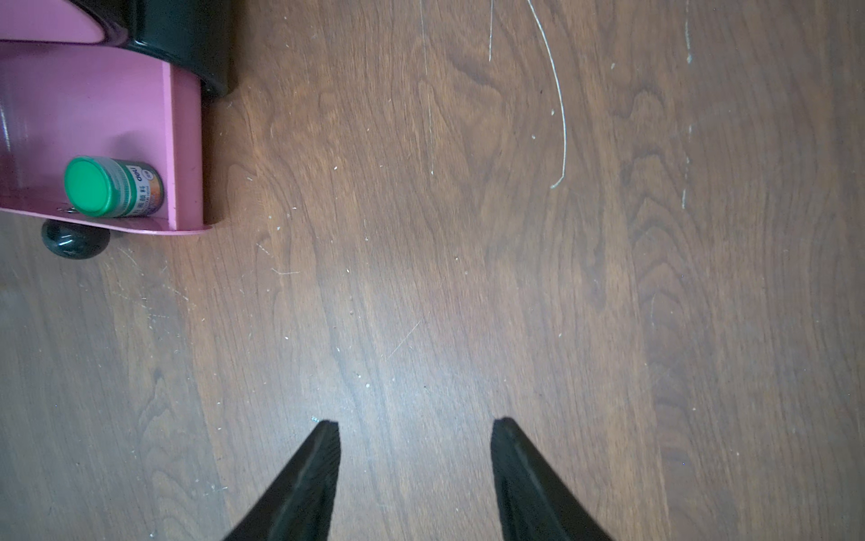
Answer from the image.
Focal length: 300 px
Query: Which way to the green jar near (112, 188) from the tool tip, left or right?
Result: left
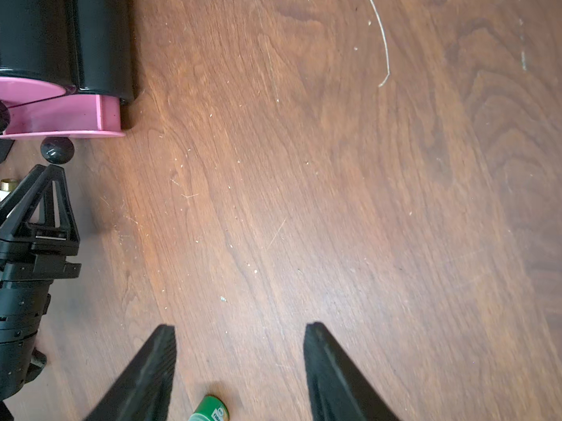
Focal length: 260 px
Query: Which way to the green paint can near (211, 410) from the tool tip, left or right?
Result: left
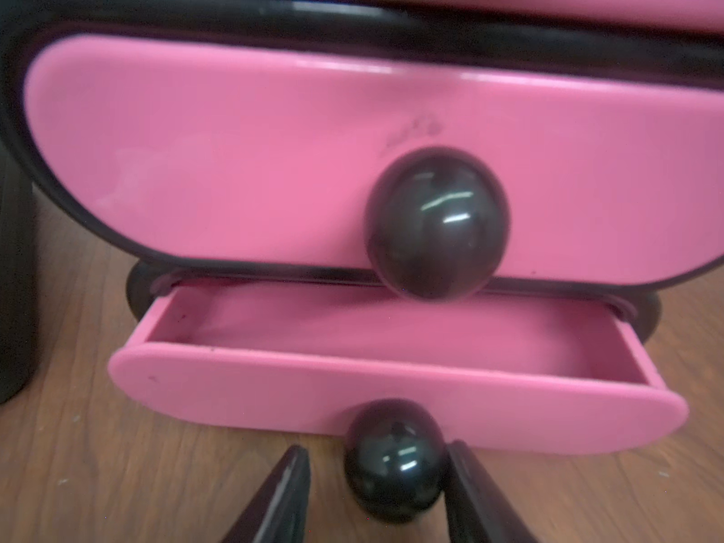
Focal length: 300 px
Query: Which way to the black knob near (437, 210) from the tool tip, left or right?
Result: right
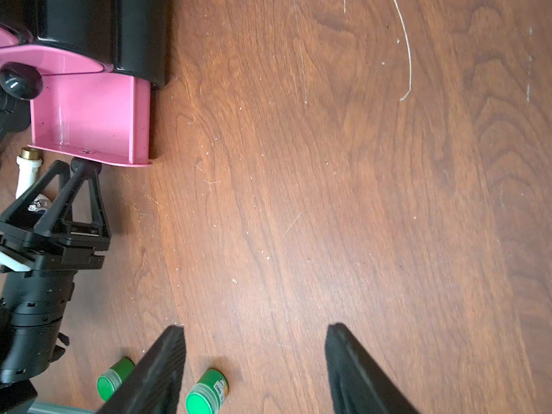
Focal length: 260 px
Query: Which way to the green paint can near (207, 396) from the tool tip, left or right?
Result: left
